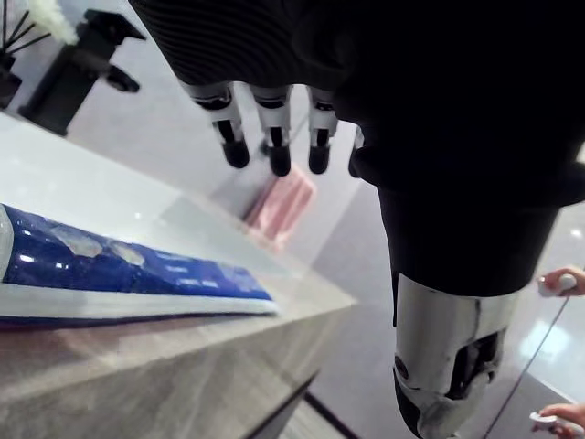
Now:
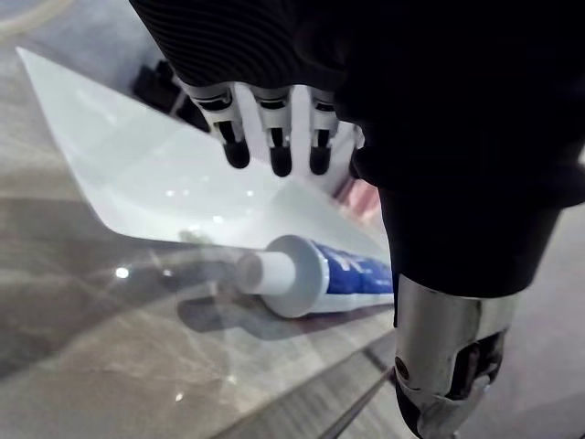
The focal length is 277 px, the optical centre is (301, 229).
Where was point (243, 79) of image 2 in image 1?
on the gripper
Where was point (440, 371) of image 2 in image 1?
on the gripper
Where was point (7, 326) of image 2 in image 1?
out of view
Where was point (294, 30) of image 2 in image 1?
on the gripper
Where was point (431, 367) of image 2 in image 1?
on the gripper
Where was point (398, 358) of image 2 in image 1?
on the gripper
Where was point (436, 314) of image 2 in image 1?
on the gripper
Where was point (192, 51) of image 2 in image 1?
on the gripper
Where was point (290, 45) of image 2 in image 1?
on the gripper
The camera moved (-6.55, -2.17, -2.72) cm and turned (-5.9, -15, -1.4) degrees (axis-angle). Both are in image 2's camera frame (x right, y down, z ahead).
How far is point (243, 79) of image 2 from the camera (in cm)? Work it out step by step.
In image 1: it moves with the camera, so can't triangulate
Depth ≈ 7.3 cm
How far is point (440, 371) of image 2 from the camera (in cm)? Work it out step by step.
In image 1: it moves with the camera, so can't triangulate
Depth ≈ 6.9 cm
